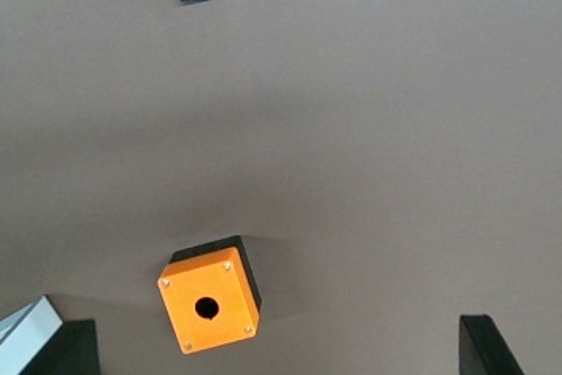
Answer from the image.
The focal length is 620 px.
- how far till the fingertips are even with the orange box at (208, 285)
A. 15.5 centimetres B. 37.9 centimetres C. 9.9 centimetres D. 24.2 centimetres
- B.
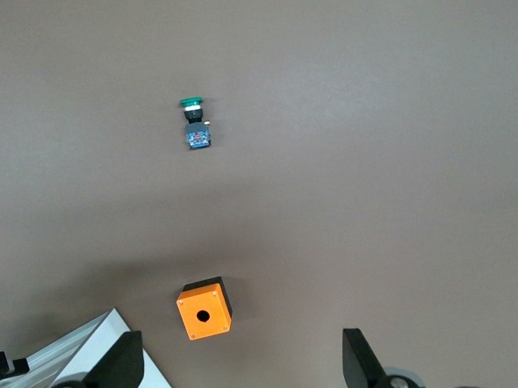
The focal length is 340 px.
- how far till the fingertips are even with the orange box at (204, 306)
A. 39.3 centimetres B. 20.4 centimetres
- A.
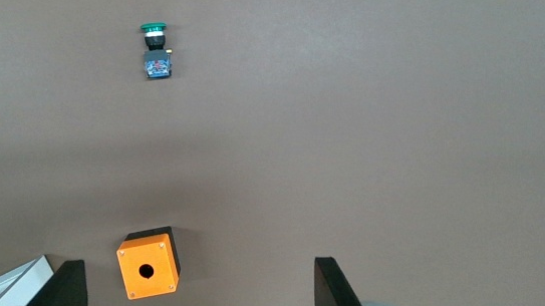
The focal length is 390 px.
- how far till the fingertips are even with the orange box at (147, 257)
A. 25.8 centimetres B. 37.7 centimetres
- B.
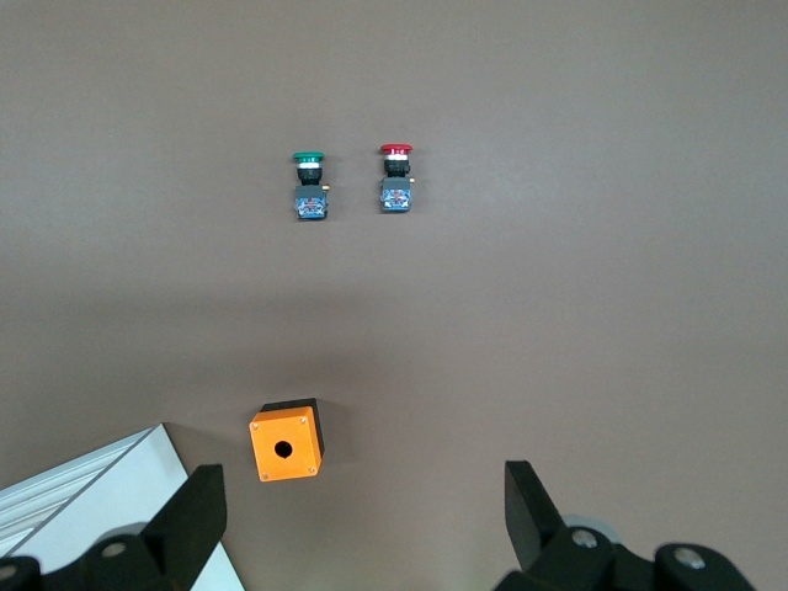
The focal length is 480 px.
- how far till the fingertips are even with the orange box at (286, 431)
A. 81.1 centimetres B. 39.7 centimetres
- B.
